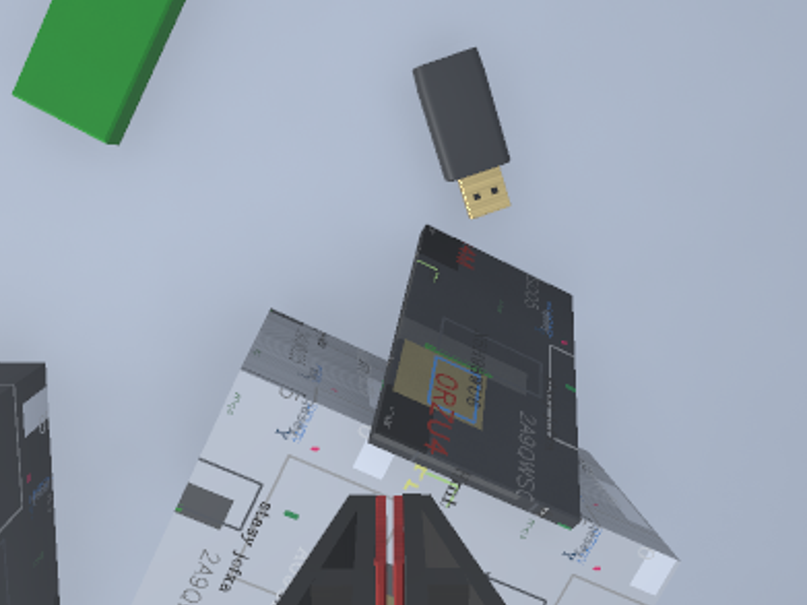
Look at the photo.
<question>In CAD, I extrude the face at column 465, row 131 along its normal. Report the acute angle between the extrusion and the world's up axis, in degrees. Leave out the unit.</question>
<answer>0</answer>
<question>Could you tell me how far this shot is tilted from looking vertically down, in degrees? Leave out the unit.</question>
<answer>12</answer>
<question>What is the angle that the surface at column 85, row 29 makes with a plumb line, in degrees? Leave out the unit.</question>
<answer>90</answer>
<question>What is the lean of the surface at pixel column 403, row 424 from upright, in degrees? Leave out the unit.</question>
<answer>31</answer>
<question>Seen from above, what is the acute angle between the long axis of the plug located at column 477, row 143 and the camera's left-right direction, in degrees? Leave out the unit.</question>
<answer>72</answer>
